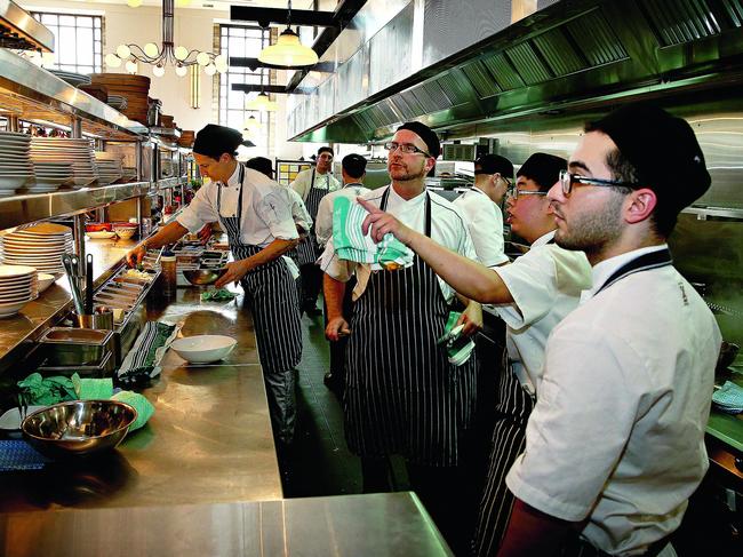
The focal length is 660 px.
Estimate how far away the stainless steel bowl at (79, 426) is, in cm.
179.3
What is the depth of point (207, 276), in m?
4.254
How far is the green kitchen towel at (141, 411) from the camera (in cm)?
198.1
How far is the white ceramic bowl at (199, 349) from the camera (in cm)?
269.3
